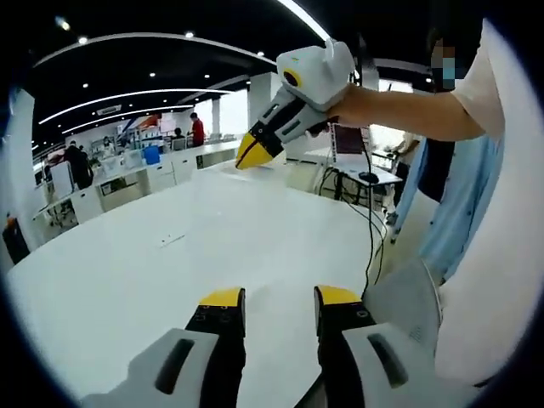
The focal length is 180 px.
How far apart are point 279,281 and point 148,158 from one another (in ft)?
8.40

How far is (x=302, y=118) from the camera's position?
0.663ft

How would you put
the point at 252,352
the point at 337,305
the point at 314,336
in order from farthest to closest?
the point at 314,336, the point at 252,352, the point at 337,305

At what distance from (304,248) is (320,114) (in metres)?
0.41

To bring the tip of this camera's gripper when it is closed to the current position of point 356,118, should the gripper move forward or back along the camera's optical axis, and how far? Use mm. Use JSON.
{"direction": "forward", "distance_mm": 91}

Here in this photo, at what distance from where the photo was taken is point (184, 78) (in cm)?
360.7

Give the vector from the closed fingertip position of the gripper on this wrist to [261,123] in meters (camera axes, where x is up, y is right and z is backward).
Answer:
(0.158, -0.018, -0.097)

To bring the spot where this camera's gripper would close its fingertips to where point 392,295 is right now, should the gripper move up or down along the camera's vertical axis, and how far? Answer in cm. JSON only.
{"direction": "down", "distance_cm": 12.6}

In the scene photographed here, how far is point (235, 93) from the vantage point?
4.64 m

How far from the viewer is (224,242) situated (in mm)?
550

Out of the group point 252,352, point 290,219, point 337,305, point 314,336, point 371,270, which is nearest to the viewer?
point 337,305

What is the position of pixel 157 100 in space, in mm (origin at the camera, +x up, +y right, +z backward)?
(3795, -4361, -4668)

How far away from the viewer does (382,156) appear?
4.757 feet

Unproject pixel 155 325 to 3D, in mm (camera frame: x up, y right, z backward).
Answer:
(-258, -260, -251)

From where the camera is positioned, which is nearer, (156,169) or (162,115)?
(156,169)

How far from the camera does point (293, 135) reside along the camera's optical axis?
0.20 metres

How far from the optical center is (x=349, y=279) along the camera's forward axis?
40.5cm

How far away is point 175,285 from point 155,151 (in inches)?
95.28

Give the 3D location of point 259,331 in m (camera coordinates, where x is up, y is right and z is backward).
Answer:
(-0.246, -0.033, -0.282)

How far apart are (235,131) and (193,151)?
2.52m

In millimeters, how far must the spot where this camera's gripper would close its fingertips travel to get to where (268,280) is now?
321

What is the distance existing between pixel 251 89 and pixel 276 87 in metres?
0.70

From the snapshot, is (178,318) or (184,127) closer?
(178,318)

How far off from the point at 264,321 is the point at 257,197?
0.65m

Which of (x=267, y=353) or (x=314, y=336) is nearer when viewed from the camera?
(x=267, y=353)

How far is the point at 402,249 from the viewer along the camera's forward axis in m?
1.59

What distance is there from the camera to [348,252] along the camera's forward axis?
0.50 m
